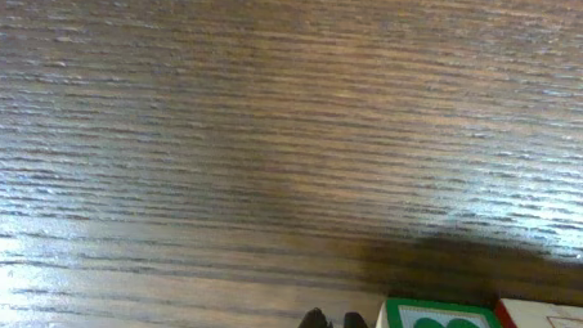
> In this image, which is closer: pixel (94, 324) or pixel (442, 93)? Tell me briefly.
Between pixel (94, 324) and pixel (442, 93), the one that comes first in depth is pixel (442, 93).
> Give me the depth of pixel (400, 227). Roughly is fine. Tell me briefly.
Measured from the camera, pixel (400, 227) is 4 inches away.
> what's the real distance pixel (5, 55) to pixel (442, 93)
Roughly is fine. Tell me briefly.
The 3D distance between pixel (5, 55) and pixel (442, 93) comes to 4 inches.
> Looking at this photo, what's the depth of pixel (5, 55)? Roughly is fine. Tell me briefly.
The depth of pixel (5, 55) is 4 inches.
